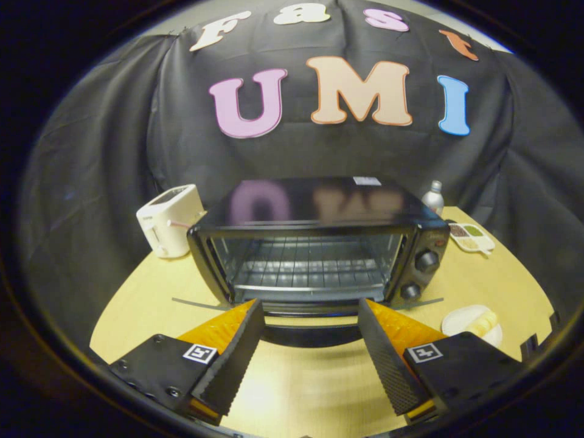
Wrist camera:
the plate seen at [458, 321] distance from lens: 0.200 metres
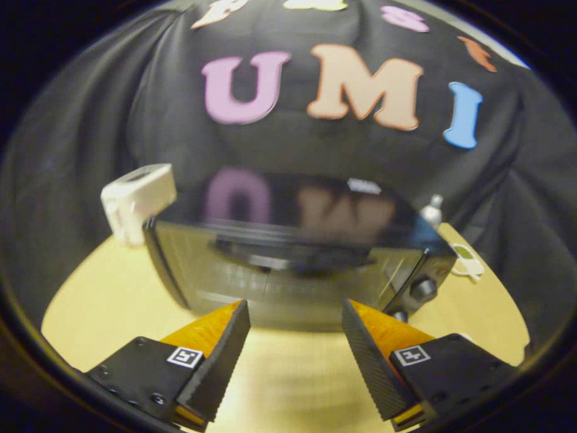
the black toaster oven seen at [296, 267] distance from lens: 0.164 metres
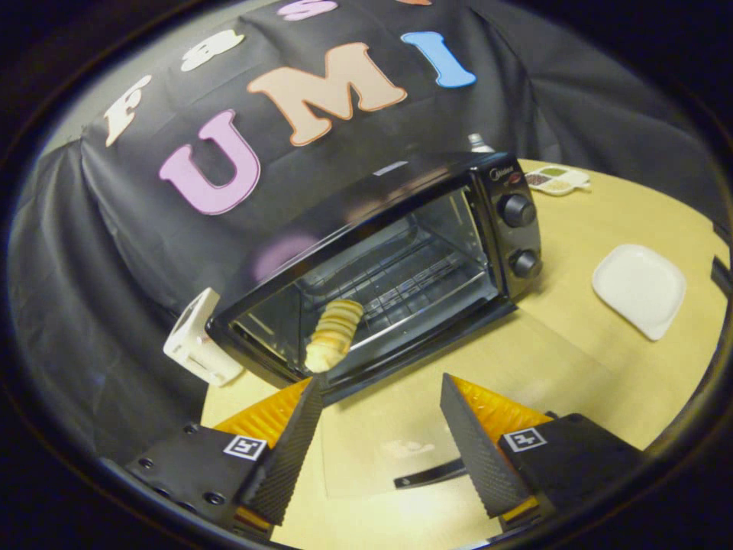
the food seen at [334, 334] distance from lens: 0.231 metres
